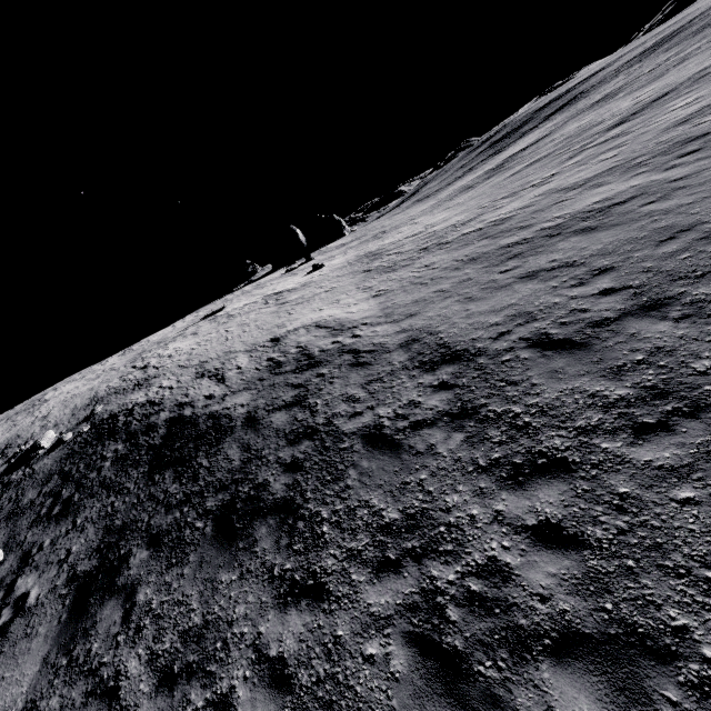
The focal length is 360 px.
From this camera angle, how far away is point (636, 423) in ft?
16.3

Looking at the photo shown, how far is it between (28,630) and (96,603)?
2034mm

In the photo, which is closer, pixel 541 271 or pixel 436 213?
pixel 541 271

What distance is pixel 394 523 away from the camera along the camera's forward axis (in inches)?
230

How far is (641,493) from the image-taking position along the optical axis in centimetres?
423

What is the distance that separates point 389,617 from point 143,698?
447 cm

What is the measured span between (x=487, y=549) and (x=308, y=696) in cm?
289

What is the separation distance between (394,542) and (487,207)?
2241cm

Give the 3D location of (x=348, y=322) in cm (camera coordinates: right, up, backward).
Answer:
(-32, 143, -1556)

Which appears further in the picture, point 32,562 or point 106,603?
point 32,562

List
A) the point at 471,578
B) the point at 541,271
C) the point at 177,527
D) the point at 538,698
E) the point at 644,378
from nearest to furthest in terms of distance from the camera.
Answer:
1. the point at 538,698
2. the point at 471,578
3. the point at 644,378
4. the point at 177,527
5. the point at 541,271

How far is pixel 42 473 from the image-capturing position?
16.0m

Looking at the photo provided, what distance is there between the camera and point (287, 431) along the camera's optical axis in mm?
10125

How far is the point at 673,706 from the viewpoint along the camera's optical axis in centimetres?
289

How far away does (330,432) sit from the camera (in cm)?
895

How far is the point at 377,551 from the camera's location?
558 centimetres

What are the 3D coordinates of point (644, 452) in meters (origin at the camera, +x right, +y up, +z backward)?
(3.73, -1.25, -4.58)

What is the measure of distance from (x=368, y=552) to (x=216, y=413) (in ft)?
32.1

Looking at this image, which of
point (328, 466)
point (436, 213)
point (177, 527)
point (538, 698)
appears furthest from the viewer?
point (436, 213)

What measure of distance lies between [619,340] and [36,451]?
24.7 meters

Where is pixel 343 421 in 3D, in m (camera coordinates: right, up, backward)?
(-0.30, -1.69, -9.06)

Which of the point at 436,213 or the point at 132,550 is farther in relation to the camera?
the point at 436,213

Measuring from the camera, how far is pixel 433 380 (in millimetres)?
8641
